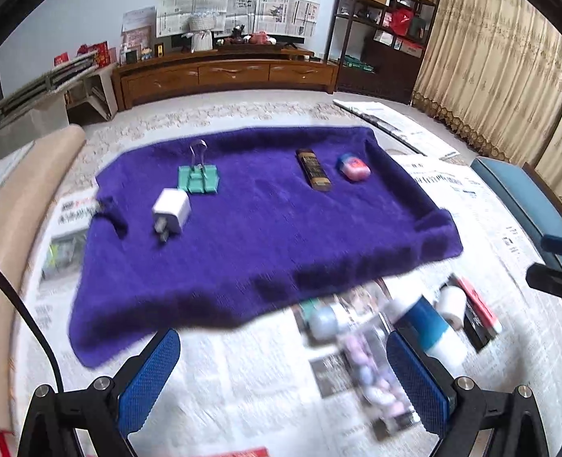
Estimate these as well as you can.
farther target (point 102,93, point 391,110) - Point 102,93.
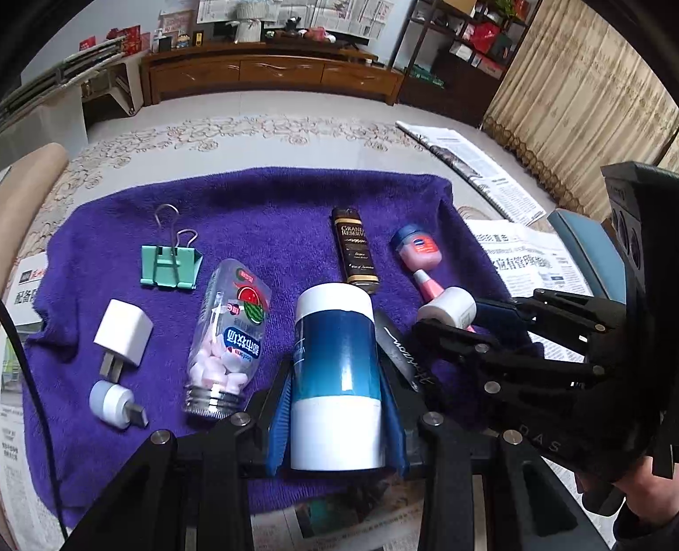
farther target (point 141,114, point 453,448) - Point 141,114.
